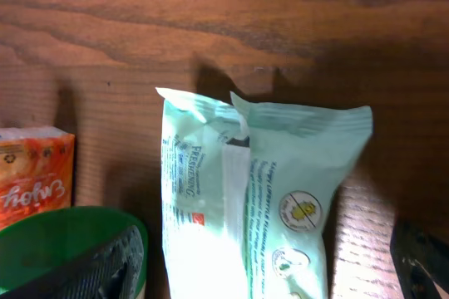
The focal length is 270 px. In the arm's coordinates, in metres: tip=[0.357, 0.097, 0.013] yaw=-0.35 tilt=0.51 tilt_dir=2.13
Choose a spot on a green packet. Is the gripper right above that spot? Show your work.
Green packet: at (248, 253)
Spot straight below the gripper: (260, 247)
Gap right in the picture ≈ -0.003 m
Gap up in the picture ≈ -0.002 m
Picture right, in the arm's axes = (cos(yaw), sin(yaw)) = (cos(-0.35), sin(-0.35)) = (0.939, -0.343)
Picture up, in the arm's axes = (-sin(yaw), cos(yaw)) = (0.343, 0.939)
Move = gap right × picture right + gap up × picture up = -0.003 × (0.939, -0.343) + (-0.002) × (0.343, 0.939) = (-0.004, -0.001) m
Goal = tip + move = (0.357, 0.097) + (-0.004, -0.001) = (0.353, 0.096) m
Distance to move = √((-0.004)² + (-0.001)²) = 0.004 m
Lined up (within 0.02 m)? 0.004 < 0.02, so yes
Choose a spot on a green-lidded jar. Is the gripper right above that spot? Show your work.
Green-lidded jar: at (41, 243)
Spot straight below the gripper: (260, 247)
Gap right in the picture ≈ -0.100 m
Gap up in the picture ≈ -0.012 m
Picture right, in the arm's axes = (cos(yaw), sin(yaw)) = (cos(-0.35), sin(-0.35)) = (0.939, -0.343)
Picture up, in the arm's axes = (-sin(yaw), cos(yaw)) = (0.343, 0.939)
Move = gap right × picture right + gap up × picture up = -0.100 × (0.939, -0.343) + (-0.012) × (0.343, 0.939) = (-0.098, 0.023) m
Goal = tip + move = (0.357, 0.097) + (-0.098, 0.023) = (0.259, 0.120) m
Distance to move = √((-0.098)² + 0.023²) = 0.101 m
Lined up (within 0.02 m)? 0.101 ≥ 0.02, so no
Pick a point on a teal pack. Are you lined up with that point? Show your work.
Teal pack: at (308, 139)
Spot straight below the gripper: (260, 247)
Gap right in the picture ≈ 0.017 m
Gap up in the picture ≈ 0.038 m
Picture right, in the arm's axes = (cos(yaw), sin(yaw)) = (cos(-0.35), sin(-0.35)) = (0.939, -0.343)
Picture up, in the arm's axes = (-sin(yaw), cos(yaw)) = (0.343, 0.939)
Move = gap right × picture right + gap up × picture up = 0.017 × (0.939, -0.343) + 0.038 × (0.343, 0.939) = (0.029, 0.030) m
Goal = tip + move = (0.357, 0.097) + (0.029, 0.030) = (0.386, 0.127) m
Distance to move = √(0.029² + 0.030²) = 0.042 m
Lined up (within 0.02 m)? 0.042 ≥ 0.02, so no
